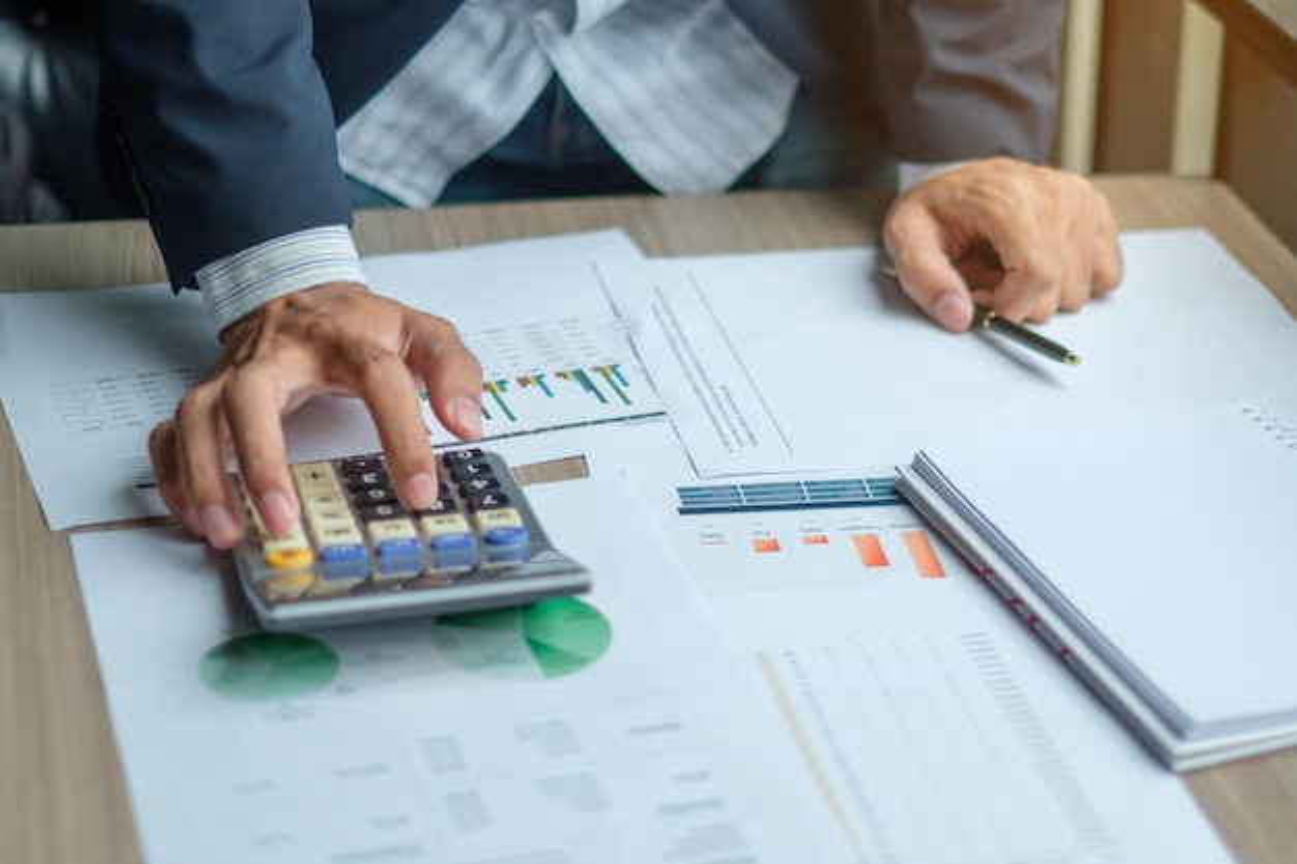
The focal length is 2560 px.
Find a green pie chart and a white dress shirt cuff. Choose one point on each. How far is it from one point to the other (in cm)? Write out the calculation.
Green pie chart: at (525, 639), depth ≈ 99.7 cm
White dress shirt cuff: at (276, 272), depth ≈ 117.9 cm
Offset in the image plane ≈ 19.8 cm
Depth offset = 117.9 − 99.7 = 18.2 cm
Distance = √(offset in the image plane² + depth offset²) = √(19.8² + 18.2²) = 26.9 cm
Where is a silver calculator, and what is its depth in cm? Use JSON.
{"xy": [398, 548], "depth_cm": 100.0}
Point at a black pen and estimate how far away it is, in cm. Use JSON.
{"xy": [1014, 330], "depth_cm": 126.8}
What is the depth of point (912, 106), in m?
1.456
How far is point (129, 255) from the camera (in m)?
1.310
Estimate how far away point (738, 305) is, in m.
1.291
